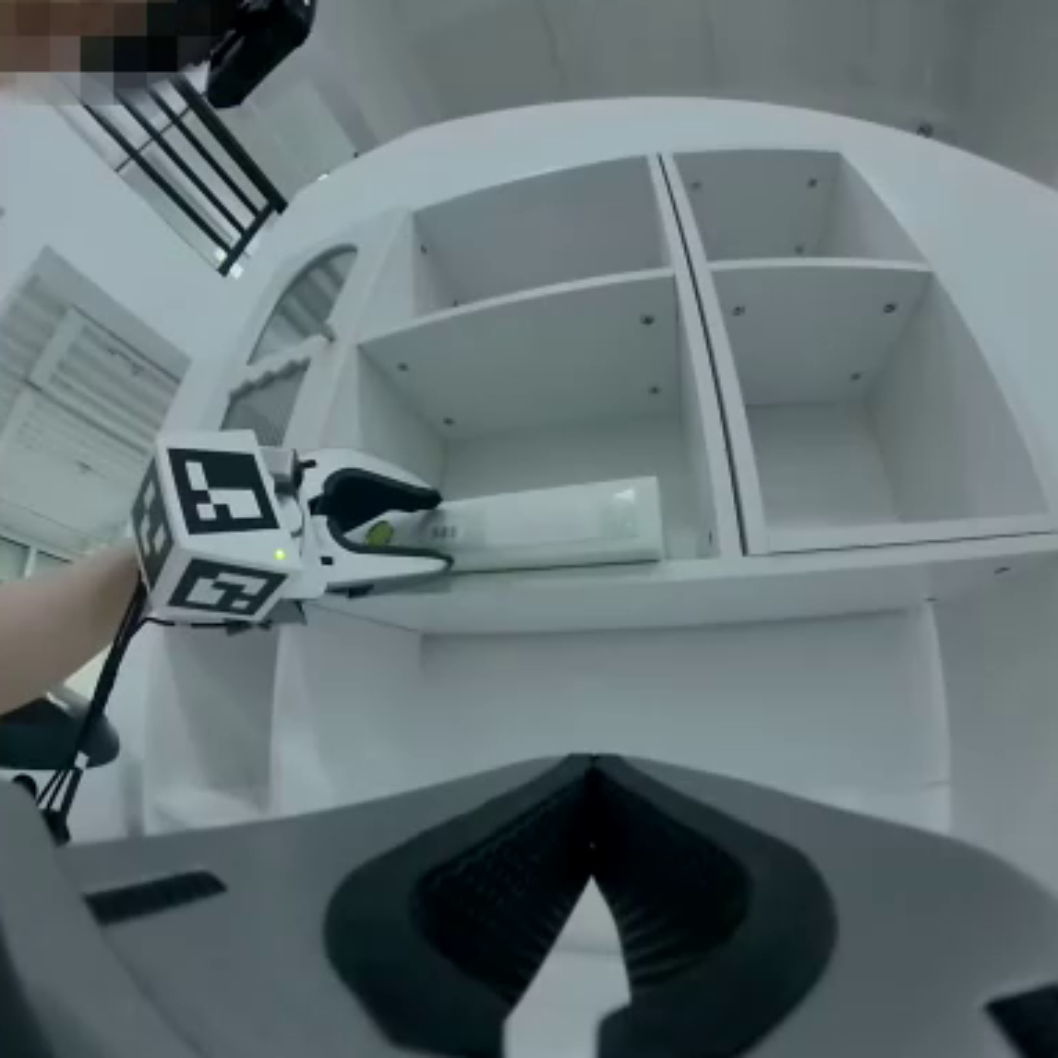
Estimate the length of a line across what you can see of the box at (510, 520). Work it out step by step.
Physical size ≈ 5.7 cm
Edges: (508, 494), (516, 568)
Apparent size = √((516 − 508)² + (568 − 494)²) = 74 px
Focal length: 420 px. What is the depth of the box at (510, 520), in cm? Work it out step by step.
Distance = focal length × physical size ÷ apparent size = 420 × 5.7 ÷ 74 = 32.4 cm
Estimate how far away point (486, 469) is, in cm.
62.6
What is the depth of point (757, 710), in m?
0.458
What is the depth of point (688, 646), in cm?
49.5
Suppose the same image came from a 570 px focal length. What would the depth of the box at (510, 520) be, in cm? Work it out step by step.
Distance = focal length × physical size ÷ apparent size = 570 × 5.7 ÷ 74 = 43.9 cm
